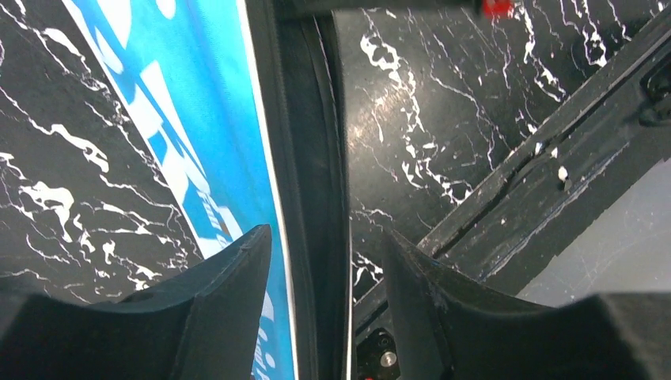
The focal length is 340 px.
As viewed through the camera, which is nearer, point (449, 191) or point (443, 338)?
point (443, 338)

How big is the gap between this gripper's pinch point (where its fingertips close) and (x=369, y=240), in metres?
0.227

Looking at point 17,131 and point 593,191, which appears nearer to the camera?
point 17,131

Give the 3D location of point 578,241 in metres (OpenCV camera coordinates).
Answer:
(0.317, 0.061, 0.431)

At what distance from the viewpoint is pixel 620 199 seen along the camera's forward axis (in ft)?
1.403

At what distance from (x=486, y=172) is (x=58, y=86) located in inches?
16.14

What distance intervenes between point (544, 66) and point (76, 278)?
1.677 ft

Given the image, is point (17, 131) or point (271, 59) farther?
point (17, 131)

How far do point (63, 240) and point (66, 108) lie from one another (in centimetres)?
11.6

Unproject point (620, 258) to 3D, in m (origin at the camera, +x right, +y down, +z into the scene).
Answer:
(0.392, 0.087, 0.456)

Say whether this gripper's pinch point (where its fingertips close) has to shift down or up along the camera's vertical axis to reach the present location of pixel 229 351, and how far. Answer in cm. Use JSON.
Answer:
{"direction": "down", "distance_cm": 2.6}

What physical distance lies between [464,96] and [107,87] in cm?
33.0

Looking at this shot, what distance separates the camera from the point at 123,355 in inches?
2.02

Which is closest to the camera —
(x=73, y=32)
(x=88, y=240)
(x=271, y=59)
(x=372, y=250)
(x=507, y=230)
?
(x=271, y=59)

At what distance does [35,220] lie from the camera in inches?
11.62

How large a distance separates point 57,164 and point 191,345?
0.304 metres

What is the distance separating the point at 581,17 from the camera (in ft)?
1.157

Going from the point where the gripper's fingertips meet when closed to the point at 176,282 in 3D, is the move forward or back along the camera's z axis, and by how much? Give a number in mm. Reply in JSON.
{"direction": "back", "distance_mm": 61}

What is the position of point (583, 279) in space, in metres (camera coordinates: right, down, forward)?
(0.338, 0.113, 0.450)

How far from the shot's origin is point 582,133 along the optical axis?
39.4 centimetres

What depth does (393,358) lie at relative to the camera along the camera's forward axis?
16.04 inches

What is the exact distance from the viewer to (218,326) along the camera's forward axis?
8.5cm

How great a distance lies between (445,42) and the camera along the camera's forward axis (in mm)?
330

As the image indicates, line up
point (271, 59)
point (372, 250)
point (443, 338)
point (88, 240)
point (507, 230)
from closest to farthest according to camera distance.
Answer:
1. point (443, 338)
2. point (271, 59)
3. point (88, 240)
4. point (372, 250)
5. point (507, 230)

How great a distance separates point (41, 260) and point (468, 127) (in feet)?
1.407

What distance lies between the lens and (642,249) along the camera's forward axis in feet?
1.506

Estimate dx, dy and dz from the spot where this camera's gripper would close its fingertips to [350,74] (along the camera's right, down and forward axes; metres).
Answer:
(0.023, -0.129, 0.170)
